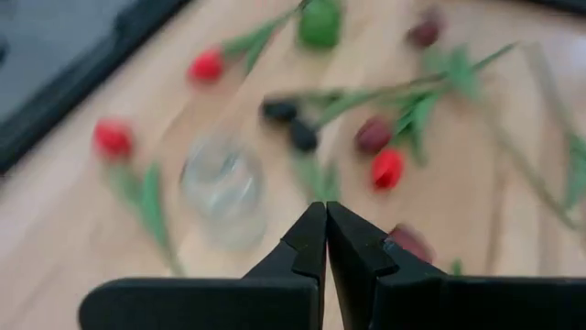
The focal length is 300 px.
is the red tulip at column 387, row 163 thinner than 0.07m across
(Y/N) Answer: Y
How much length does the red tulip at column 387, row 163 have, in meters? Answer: 0.045m.
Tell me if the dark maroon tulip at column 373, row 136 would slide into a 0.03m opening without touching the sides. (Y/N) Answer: N
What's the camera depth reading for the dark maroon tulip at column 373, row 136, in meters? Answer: Close to 0.333m.
